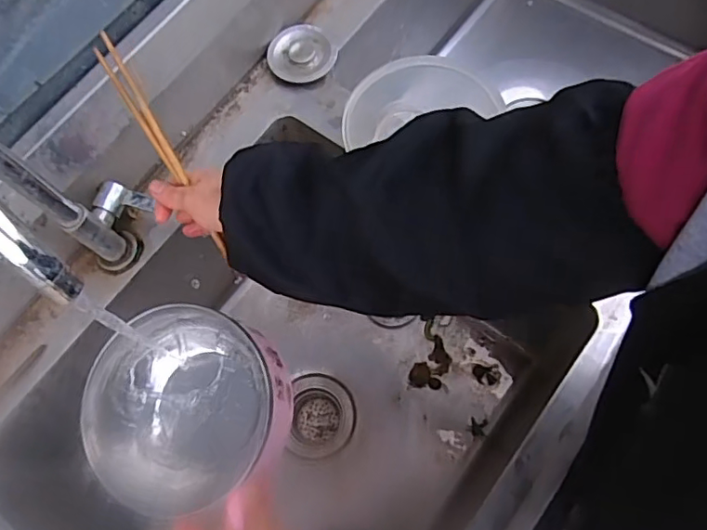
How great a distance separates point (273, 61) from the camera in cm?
67.9

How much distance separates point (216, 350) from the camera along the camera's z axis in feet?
1.642

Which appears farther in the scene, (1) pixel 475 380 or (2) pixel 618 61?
(2) pixel 618 61

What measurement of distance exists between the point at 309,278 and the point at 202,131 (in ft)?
1.060

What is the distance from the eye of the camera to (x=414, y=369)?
2.591 ft

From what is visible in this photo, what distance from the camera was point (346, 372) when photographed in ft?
2.648

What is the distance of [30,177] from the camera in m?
0.460

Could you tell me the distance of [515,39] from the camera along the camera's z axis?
0.956m

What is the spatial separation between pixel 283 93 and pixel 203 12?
0.208 metres

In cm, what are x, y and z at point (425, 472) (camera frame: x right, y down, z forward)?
(9.1, 26.7, 73.2)

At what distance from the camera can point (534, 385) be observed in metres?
0.774

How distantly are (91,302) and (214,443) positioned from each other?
232mm

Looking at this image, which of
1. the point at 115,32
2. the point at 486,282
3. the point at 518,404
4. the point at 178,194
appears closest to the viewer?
the point at 486,282

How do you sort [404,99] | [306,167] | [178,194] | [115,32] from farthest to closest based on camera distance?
[404,99] → [115,32] → [178,194] → [306,167]

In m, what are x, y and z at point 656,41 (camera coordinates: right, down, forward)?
(0.493, -0.366, 0.939)

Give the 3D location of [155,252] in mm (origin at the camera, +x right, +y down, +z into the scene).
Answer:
(-220, -13, 619)

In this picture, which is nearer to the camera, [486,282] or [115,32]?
[486,282]

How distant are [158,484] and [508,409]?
1.609ft

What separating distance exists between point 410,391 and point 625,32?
0.692m

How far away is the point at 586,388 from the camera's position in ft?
1.761

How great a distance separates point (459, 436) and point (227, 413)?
373 mm

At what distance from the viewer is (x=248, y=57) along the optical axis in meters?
0.689
